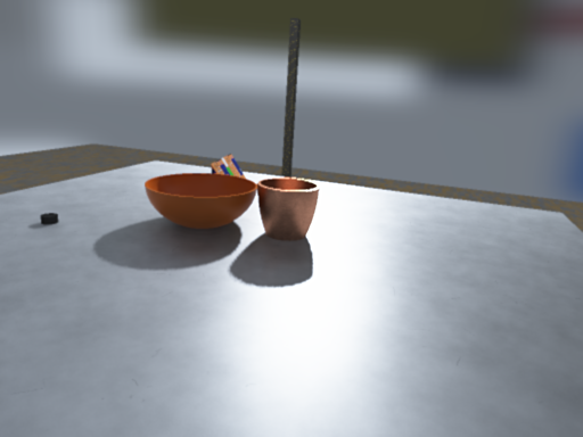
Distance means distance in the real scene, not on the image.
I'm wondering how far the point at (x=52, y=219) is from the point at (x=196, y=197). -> 0.22 m
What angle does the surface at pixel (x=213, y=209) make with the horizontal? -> 68 degrees
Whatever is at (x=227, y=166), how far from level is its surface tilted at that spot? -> 55 degrees
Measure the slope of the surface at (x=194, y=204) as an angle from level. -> 77 degrees
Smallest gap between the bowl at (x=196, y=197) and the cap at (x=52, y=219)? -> 0.13 m
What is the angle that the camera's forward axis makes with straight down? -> 73 degrees
